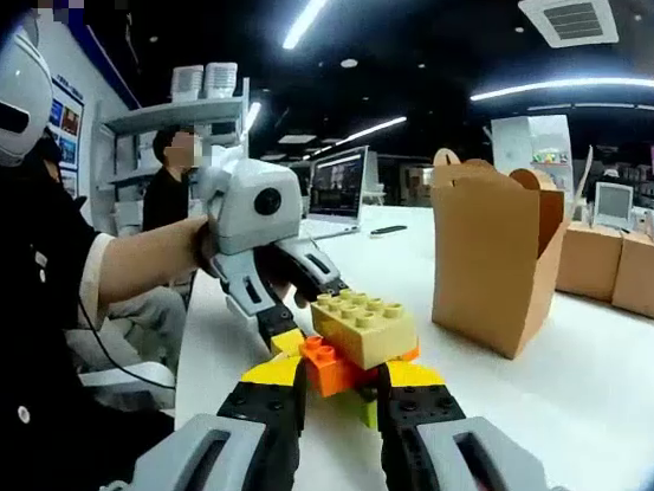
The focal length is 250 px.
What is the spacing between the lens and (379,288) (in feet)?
1.05

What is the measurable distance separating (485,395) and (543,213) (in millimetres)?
173

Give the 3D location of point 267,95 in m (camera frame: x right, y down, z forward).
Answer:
(-1.017, -2.486, 3.529)

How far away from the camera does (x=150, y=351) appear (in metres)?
0.82

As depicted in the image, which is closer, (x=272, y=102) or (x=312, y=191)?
(x=312, y=191)

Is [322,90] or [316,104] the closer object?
[322,90]

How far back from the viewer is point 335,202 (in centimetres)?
84.3

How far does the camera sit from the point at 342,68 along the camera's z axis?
9.169ft

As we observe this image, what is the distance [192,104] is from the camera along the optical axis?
5.649 feet

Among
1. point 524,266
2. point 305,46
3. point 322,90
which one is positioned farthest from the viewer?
point 322,90

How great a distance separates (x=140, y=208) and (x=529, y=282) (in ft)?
5.30

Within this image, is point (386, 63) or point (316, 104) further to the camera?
point (316, 104)

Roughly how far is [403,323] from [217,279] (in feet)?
1.23

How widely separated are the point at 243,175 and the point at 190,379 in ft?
0.55

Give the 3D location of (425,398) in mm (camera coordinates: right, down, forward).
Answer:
(34, 54, 71)

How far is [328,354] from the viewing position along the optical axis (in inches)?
4.35

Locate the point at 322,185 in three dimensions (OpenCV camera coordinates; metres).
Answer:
(-0.019, -0.229, 0.932)

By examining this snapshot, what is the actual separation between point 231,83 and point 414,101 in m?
3.35

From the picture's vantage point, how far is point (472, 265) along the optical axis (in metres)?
0.17

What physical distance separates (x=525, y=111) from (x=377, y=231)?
5173 mm

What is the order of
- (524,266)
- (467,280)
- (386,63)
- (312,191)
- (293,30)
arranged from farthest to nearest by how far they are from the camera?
1. (386,63)
2. (293,30)
3. (312,191)
4. (467,280)
5. (524,266)

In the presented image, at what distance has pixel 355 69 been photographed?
9.237ft

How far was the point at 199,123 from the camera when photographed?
227.1cm
